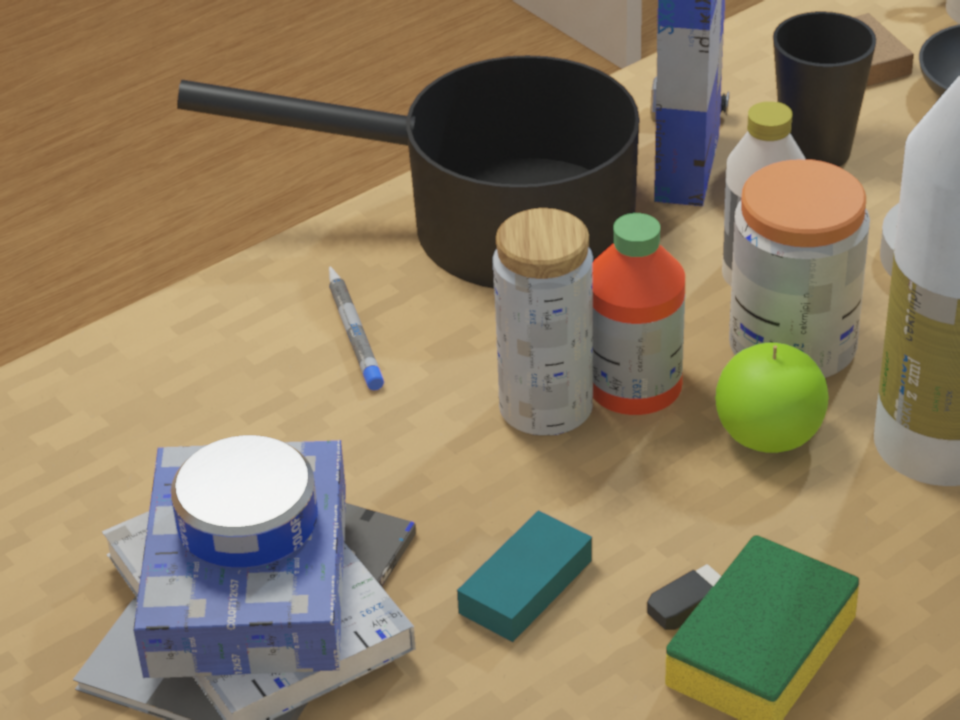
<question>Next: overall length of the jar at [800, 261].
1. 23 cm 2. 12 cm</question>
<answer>2.</answer>
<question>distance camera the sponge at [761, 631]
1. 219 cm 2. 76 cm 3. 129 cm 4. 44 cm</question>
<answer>3.</answer>
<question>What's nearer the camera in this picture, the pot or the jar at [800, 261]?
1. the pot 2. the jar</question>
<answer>2.</answer>
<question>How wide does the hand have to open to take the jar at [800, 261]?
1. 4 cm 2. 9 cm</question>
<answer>2.</answer>
